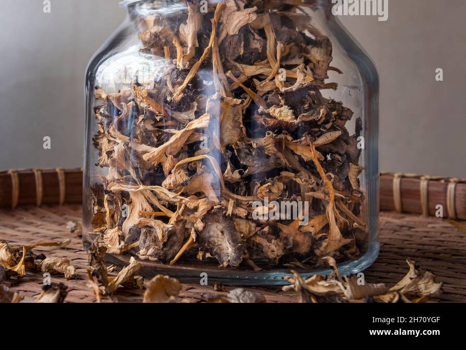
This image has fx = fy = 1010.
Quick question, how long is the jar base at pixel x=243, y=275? About 4.3 inches.
